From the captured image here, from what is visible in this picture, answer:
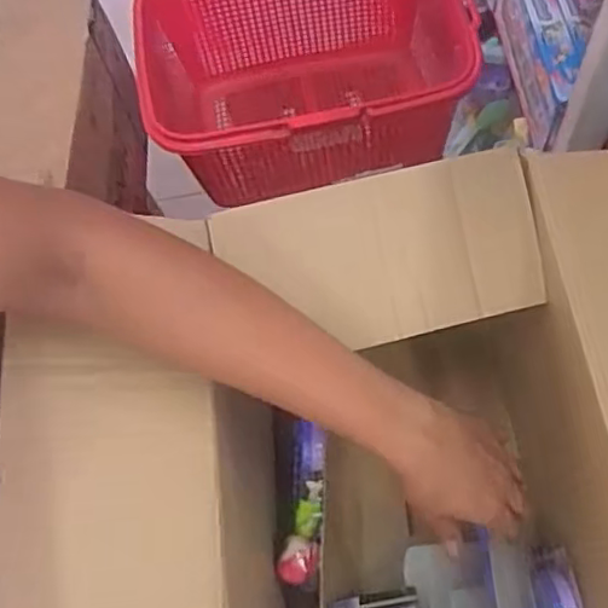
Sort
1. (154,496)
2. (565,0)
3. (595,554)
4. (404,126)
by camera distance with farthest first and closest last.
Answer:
(565,0) > (404,126) > (595,554) > (154,496)

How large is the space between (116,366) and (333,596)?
0.422 metres

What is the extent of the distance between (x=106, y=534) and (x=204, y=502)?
2.42 inches

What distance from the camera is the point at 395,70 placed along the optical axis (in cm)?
102.8

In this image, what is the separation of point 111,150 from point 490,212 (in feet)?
1.920

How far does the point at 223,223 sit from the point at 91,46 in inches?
17.86

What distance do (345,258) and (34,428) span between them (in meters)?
0.250

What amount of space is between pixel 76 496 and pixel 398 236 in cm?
29.1

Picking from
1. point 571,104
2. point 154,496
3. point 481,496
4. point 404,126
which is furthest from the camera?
point 571,104

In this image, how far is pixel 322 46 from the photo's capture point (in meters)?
1.009

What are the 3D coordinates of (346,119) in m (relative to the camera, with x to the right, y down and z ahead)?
(0.047, -0.204, 0.767)

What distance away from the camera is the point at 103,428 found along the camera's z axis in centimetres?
50.0

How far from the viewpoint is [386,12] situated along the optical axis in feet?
3.147

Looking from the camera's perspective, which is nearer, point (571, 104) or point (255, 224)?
point (255, 224)

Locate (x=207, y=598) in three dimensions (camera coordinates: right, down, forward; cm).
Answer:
(-5.8, 18.3, 49.3)

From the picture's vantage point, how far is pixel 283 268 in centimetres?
58.9

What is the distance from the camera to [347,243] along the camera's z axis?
58.0 cm

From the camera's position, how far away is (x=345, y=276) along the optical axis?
1.916ft

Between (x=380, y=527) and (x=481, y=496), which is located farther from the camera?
(x=380, y=527)

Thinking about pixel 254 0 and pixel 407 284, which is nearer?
pixel 407 284

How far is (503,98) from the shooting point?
131.7 cm

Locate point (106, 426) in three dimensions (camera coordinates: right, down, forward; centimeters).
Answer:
(-12.6, 7.7, 50.1)

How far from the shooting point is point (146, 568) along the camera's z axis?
1.604 ft
